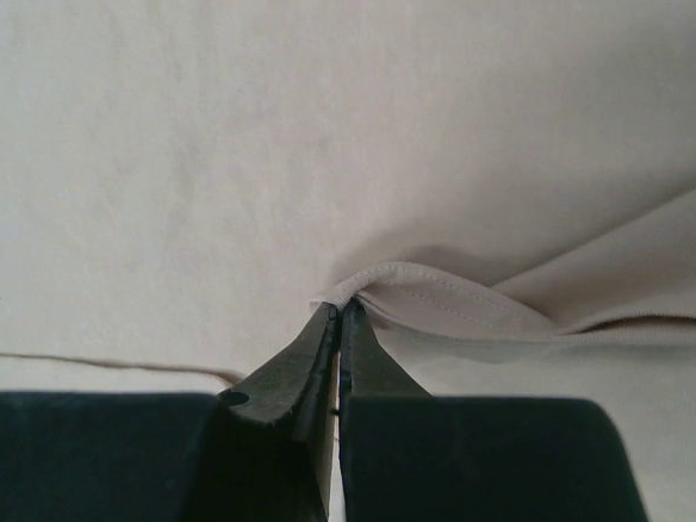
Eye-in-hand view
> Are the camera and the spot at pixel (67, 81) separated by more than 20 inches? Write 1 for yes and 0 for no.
0
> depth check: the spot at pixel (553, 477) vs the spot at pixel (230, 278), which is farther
the spot at pixel (230, 278)
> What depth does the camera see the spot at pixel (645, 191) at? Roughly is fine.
5 inches
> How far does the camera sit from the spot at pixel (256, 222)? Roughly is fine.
7 inches
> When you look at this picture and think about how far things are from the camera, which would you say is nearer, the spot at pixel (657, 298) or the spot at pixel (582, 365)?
the spot at pixel (657, 298)
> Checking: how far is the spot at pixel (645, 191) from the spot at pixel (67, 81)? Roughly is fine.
8 inches
